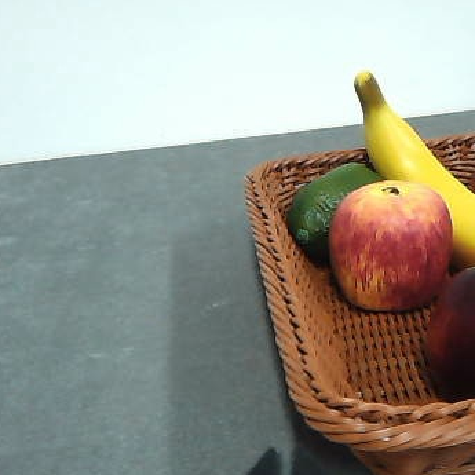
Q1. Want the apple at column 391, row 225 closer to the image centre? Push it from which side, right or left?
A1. right

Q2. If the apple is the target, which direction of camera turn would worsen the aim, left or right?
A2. left

